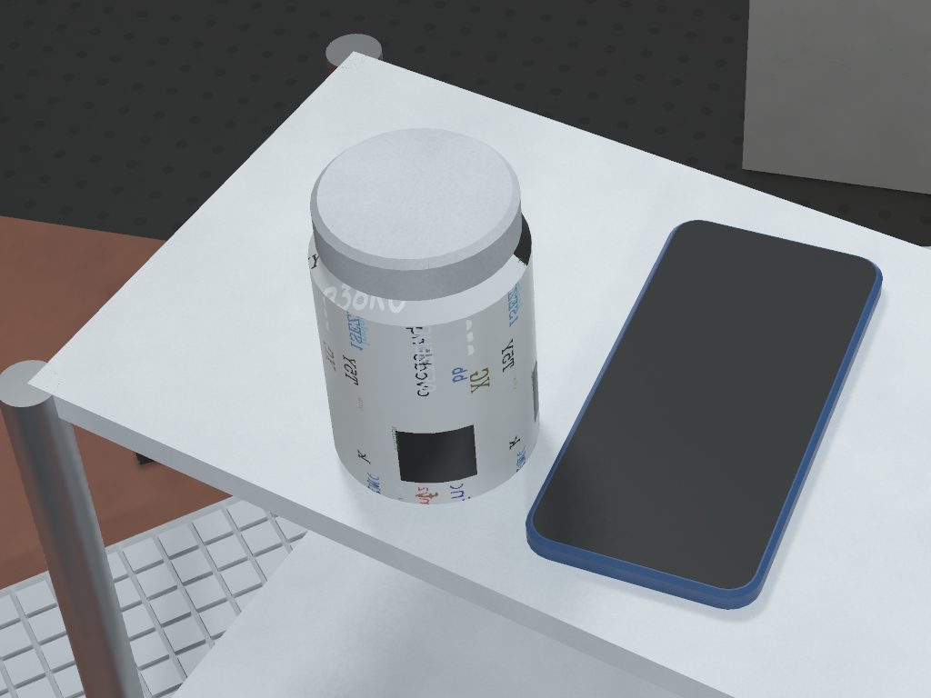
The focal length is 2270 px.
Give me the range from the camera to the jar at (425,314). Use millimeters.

I'd estimate 591mm.

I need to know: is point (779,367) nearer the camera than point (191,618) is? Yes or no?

Yes.

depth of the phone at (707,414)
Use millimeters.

658mm, roughly.

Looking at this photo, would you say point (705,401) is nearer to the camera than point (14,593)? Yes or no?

Yes.

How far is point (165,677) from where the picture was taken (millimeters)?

About 1088mm from the camera.

